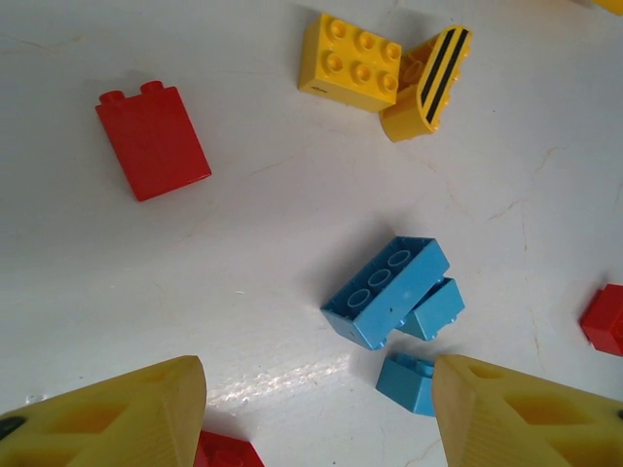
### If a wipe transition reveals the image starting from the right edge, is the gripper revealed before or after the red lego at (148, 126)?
before

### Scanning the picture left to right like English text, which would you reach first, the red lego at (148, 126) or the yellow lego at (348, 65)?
the red lego

